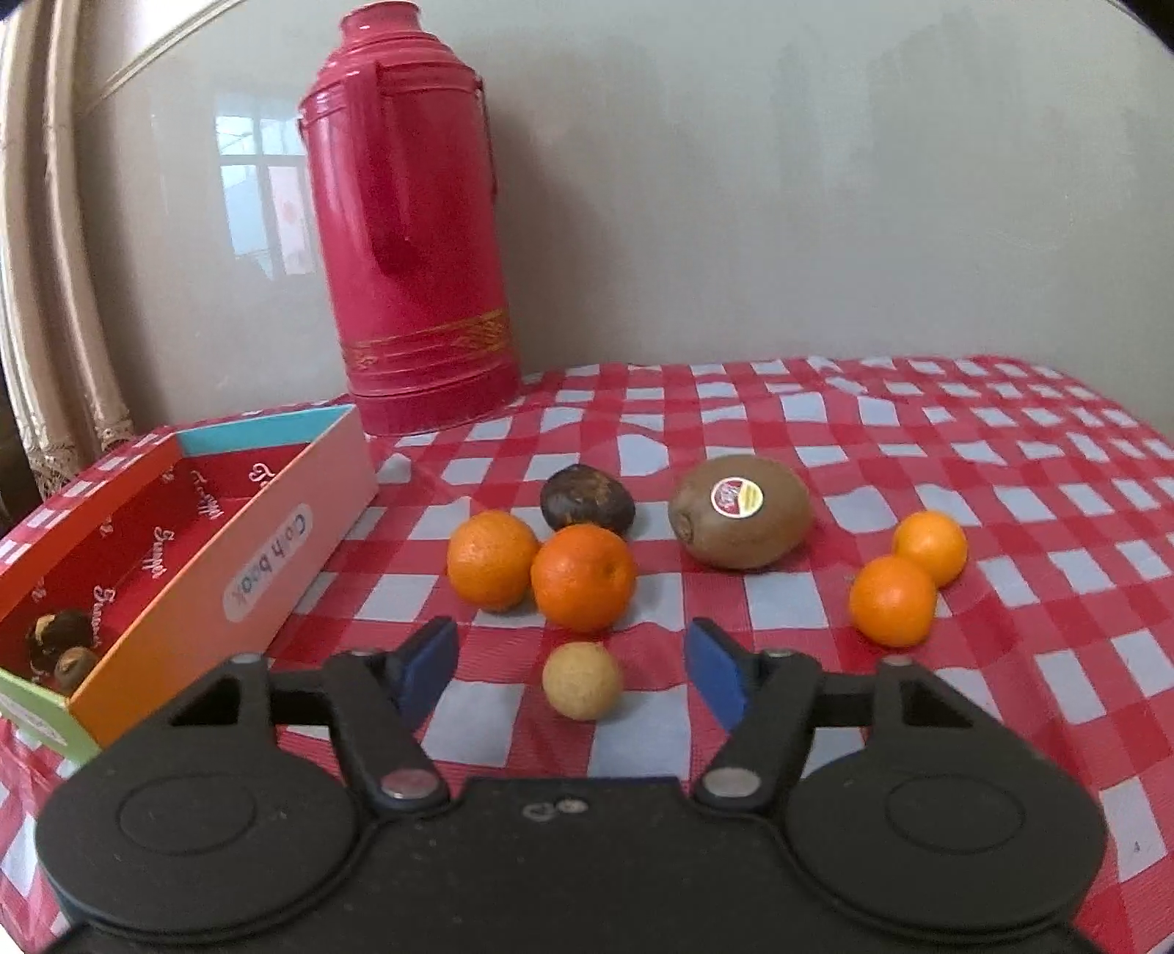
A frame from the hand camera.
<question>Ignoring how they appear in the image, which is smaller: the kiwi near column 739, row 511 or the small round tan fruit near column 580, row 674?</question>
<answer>the small round tan fruit</answer>
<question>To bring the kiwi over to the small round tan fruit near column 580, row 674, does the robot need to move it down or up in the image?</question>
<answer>down</answer>
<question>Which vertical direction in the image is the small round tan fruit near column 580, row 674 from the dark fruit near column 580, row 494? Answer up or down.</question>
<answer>down</answer>
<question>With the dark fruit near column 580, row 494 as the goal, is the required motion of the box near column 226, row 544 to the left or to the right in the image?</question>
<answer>right</answer>
